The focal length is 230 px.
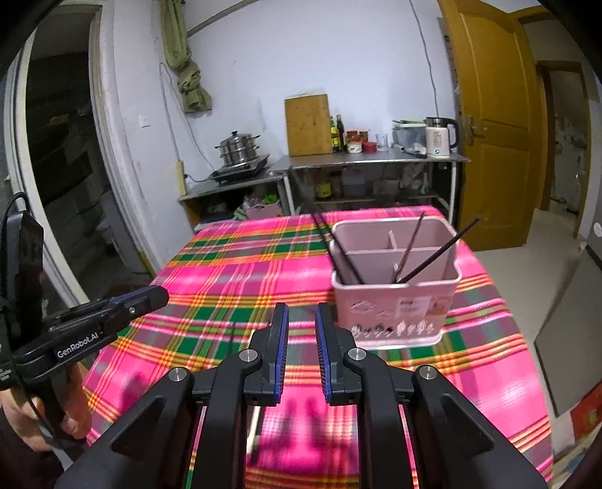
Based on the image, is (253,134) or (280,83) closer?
(280,83)

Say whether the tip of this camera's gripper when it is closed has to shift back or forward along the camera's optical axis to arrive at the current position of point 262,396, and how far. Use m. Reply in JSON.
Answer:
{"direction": "back", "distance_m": 0.069}

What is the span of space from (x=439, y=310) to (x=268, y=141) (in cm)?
166.9

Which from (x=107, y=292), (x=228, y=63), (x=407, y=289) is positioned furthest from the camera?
(x=107, y=292)

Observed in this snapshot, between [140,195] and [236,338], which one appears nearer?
[236,338]

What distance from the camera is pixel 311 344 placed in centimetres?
30.4

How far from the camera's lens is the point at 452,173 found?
1.08m

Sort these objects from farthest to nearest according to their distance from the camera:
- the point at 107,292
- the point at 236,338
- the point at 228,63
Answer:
the point at 107,292 → the point at 228,63 → the point at 236,338

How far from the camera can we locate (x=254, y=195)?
139.7 cm

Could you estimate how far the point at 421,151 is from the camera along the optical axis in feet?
3.75

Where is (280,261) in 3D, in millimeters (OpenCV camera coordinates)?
(-40, 18, 488)

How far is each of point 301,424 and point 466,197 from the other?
5.118 ft

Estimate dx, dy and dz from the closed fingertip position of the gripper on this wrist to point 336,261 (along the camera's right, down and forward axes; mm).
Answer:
(41, -27, 132)

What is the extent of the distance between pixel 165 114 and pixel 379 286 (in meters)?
1.66

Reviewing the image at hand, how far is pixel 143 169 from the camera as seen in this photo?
3.481 ft

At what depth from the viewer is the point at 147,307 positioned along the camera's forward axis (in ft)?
0.50

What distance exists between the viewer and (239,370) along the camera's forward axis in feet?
0.22

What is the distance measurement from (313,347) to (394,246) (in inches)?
6.68

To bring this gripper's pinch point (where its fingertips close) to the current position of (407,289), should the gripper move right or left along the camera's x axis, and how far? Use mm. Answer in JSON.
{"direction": "right", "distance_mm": 109}

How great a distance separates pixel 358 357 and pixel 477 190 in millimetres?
1625

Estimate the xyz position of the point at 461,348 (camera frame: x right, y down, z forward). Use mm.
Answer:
(214, 128, 233)

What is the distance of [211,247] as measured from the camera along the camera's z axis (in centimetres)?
61.3

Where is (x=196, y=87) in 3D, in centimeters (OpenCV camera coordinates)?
(-78.1, -124.5, 128.9)

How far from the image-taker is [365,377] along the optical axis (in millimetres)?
67

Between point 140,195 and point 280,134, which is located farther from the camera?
point 280,134

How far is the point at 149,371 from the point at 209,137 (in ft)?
5.88

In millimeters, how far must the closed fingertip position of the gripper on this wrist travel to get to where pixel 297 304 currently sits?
250
